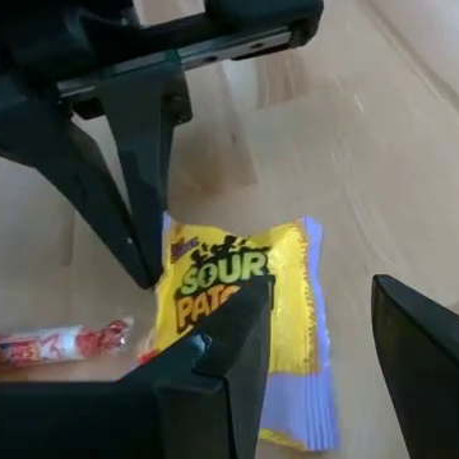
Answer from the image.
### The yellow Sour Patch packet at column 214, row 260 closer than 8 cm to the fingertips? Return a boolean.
true

